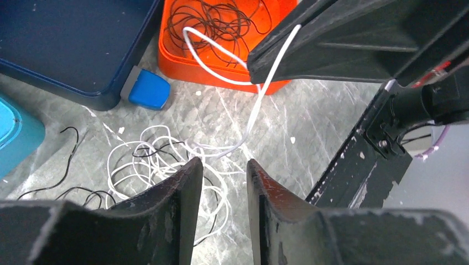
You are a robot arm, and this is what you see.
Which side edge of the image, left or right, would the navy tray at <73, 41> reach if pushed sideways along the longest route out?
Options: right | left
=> right
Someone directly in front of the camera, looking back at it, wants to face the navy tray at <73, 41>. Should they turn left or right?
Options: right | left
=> right
